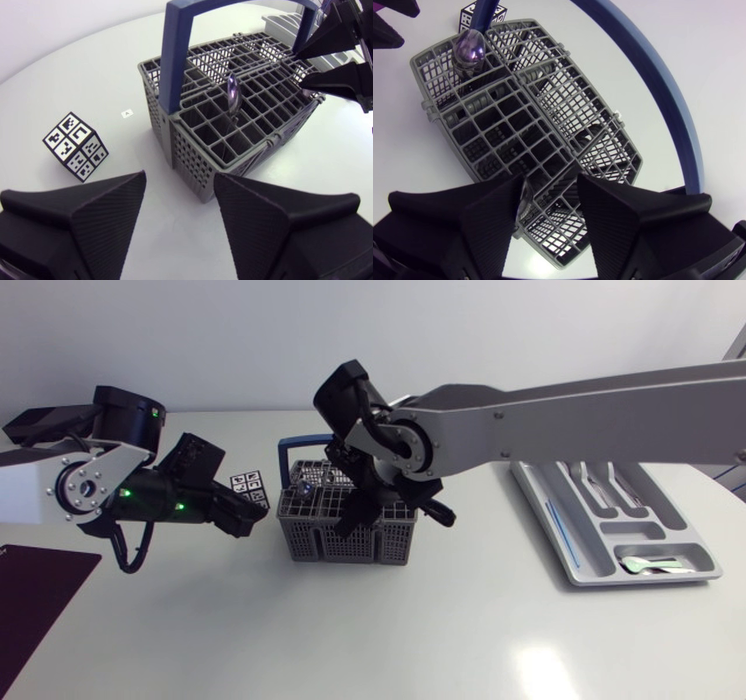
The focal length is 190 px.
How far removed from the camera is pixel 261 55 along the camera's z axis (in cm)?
21.2

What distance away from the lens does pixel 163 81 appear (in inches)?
5.23

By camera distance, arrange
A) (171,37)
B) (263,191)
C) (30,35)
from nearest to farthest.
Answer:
(263,191) → (171,37) → (30,35)

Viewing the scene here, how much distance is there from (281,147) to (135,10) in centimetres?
59.1

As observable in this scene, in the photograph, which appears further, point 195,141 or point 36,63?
point 36,63

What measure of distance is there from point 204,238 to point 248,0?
0.245 m

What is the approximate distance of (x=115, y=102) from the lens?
31.8 cm

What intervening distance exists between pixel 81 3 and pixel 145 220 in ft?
1.884

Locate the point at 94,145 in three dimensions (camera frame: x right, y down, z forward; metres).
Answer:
(-0.118, 0.008, 0.226)

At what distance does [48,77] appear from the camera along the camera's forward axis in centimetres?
35.7

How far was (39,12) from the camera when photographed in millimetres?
311

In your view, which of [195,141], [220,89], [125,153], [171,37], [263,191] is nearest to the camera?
[263,191]

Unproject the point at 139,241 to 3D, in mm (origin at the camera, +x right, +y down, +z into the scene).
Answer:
(-56, 124, 204)

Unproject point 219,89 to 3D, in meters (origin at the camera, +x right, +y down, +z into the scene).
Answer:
(0.031, -0.047, 0.174)

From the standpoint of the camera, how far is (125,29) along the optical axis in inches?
18.62

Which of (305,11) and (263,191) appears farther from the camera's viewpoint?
(305,11)

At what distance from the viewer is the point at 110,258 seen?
6.4 centimetres

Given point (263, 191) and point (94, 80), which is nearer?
point (263, 191)

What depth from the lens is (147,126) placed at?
0.959 ft

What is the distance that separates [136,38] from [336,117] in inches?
21.02

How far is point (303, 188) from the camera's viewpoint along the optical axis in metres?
0.245

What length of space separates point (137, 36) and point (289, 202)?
20.66 inches

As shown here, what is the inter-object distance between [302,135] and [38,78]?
23.84 inches
